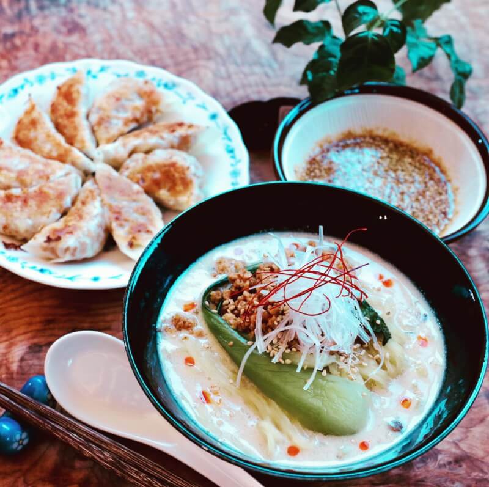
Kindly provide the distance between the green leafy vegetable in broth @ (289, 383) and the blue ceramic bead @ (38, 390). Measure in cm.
16.6 cm
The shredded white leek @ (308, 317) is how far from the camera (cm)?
48.5 cm
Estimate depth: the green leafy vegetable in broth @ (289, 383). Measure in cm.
47.1 cm
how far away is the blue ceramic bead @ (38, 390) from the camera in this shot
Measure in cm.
53.7 cm
